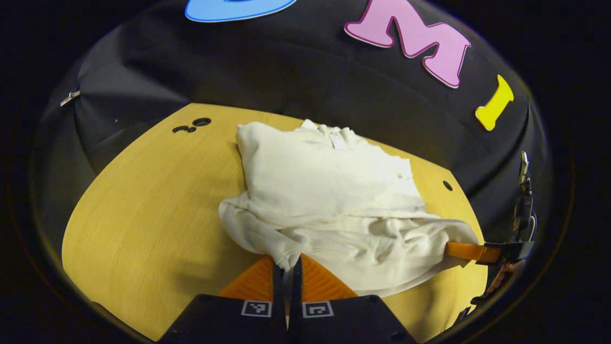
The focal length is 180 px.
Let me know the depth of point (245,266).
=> Around 6.9 inches.
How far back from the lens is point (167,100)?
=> About 15.8 inches.
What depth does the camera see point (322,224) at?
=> It's 9.0 inches away.
